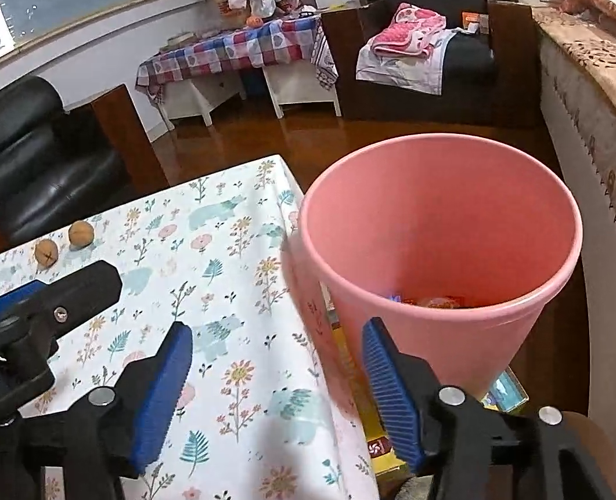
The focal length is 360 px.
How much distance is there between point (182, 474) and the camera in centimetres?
17.4

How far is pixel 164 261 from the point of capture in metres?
0.338

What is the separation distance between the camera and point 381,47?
4.210ft

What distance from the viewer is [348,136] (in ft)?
5.157

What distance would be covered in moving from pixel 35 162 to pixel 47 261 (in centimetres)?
128.9

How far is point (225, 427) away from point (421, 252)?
0.303 m

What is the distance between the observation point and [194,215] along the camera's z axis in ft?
1.264

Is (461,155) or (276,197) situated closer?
(461,155)

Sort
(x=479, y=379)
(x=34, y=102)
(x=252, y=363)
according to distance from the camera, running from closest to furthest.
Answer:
1. (x=252, y=363)
2. (x=479, y=379)
3. (x=34, y=102)

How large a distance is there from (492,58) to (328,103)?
1.002 m

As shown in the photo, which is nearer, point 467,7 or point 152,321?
point 152,321

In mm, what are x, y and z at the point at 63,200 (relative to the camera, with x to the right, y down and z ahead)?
(-858, -169, 1040)

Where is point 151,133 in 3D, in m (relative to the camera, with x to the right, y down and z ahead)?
(-1.057, -0.790, 2.173)

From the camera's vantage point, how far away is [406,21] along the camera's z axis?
1.334 metres

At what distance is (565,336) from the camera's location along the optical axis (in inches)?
25.72

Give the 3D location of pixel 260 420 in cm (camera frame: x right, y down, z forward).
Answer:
(-2.7, 10.2, 19.5)

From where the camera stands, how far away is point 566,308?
702 mm

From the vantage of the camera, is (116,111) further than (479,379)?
Yes

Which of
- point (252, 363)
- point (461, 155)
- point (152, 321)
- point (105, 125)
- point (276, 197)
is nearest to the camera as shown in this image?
point (252, 363)

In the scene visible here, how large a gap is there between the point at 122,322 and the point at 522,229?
0.381m

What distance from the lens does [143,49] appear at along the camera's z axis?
192.4 cm

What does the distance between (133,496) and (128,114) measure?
4.558 ft

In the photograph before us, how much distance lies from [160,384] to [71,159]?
156.7 cm
